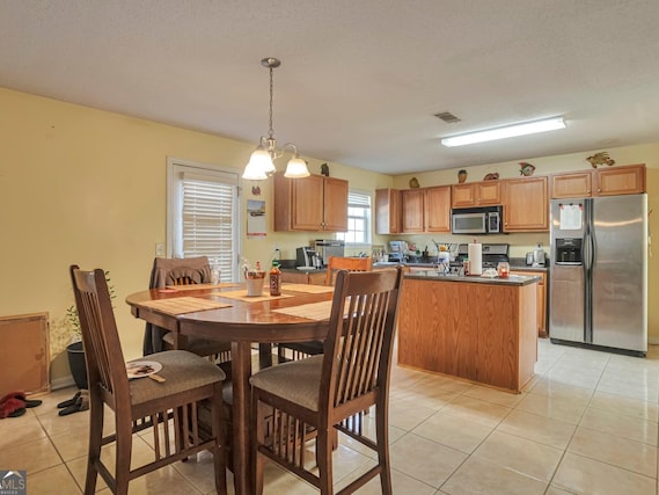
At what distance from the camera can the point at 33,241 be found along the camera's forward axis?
2887 millimetres

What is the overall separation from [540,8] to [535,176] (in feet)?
11.2

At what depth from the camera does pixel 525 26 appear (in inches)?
79.9

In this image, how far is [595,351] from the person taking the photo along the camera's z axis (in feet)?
13.6

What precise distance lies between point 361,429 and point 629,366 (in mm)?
2942

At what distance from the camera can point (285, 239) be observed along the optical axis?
487 centimetres

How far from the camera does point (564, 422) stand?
2.46 metres

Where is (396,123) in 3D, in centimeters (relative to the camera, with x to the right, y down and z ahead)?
(65, -120, 365)

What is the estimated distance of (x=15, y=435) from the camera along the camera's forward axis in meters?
2.23

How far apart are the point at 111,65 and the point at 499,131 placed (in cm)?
342

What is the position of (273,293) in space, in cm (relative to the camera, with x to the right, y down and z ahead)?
(-33, 27, 222)

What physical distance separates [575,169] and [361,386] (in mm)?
4711

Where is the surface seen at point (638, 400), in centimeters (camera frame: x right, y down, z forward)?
(228, 113, 281)

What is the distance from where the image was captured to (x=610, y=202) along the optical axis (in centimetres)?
412

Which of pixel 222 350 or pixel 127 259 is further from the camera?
pixel 127 259

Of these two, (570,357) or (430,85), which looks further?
(570,357)

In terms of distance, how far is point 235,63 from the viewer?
2400 mm

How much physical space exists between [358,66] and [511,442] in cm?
249

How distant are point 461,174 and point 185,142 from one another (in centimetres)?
396

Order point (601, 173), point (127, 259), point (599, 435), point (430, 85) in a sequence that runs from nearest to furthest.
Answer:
point (599, 435) < point (430, 85) < point (127, 259) < point (601, 173)

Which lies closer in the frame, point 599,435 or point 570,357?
point 599,435

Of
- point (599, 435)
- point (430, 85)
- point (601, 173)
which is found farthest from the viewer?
point (601, 173)

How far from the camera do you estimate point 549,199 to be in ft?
15.4
